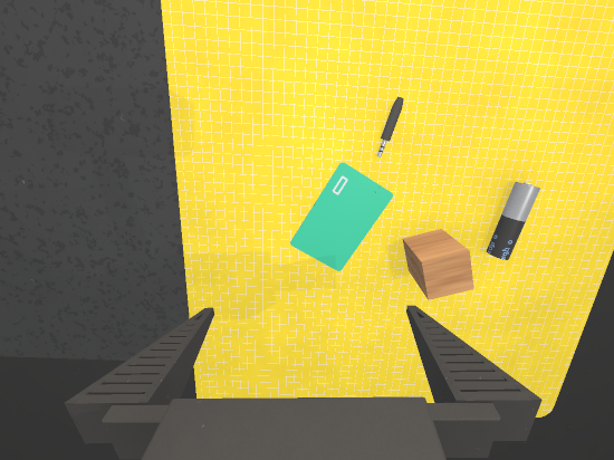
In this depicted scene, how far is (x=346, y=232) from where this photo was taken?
25.3 cm

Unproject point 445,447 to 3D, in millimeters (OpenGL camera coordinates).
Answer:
(49, -75, -101)

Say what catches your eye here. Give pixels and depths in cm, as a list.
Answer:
- block [439,264]: 20.9 cm
- battery [512,220]: 22.9 cm
- card [341,217]: 24.8 cm
- plug [391,123]: 21.4 cm

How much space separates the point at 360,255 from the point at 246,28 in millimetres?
200

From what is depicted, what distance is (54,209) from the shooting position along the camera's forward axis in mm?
255

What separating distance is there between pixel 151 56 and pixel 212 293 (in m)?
0.199

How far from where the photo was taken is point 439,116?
219mm

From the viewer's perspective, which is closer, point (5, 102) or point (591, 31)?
point (591, 31)

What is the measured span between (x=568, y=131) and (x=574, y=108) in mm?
17

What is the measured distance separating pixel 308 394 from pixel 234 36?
1.113 ft

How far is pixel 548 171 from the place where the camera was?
0.230m

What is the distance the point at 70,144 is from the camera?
0.236 m

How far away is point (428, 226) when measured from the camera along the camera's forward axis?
0.819ft

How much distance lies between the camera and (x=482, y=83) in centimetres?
20.9

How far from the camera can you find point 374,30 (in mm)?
200

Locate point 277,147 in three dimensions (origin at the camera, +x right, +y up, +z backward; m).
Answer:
(-0.023, 0.067, -0.231)
